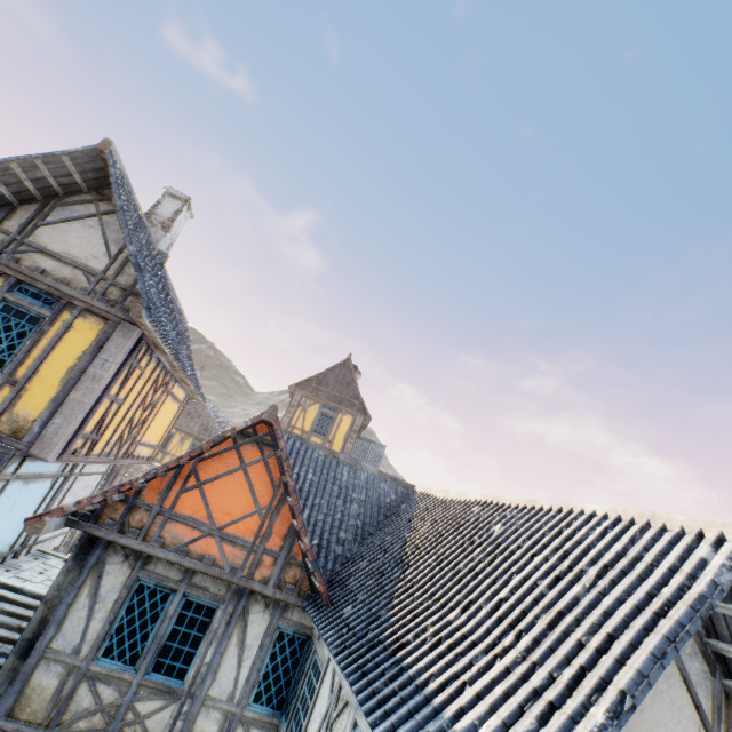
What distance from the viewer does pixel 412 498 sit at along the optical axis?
9.88m

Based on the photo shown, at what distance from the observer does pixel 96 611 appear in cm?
630

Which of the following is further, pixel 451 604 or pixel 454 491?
pixel 454 491

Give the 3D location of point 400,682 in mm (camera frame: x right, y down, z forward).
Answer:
(365, 3306, 3826)

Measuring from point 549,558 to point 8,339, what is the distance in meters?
10.1

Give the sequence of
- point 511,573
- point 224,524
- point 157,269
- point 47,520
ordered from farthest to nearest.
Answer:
1. point 157,269
2. point 224,524
3. point 47,520
4. point 511,573

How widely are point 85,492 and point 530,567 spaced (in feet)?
39.8

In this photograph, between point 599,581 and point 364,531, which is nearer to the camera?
point 599,581

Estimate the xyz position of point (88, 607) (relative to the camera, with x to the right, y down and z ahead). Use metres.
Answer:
(-4.76, 4.15, 6.29)

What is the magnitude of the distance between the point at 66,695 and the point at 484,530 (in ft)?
23.9

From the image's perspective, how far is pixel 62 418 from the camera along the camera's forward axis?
23.3 ft

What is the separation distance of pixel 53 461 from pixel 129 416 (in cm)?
264

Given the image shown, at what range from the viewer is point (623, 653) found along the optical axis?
3008 mm

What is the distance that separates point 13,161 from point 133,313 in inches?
146

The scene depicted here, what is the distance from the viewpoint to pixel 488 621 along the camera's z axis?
164 inches

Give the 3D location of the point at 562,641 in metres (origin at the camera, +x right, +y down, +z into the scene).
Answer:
(1.84, 2.59, 3.44)

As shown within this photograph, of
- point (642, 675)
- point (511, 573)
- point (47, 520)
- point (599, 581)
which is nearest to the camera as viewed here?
point (642, 675)

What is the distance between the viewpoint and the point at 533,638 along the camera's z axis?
3592 mm

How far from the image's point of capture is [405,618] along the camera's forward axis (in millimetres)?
4996

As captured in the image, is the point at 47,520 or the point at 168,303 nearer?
the point at 47,520

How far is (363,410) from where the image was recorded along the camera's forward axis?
20.9 m

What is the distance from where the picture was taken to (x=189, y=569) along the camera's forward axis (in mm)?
6848

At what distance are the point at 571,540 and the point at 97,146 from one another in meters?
10.9
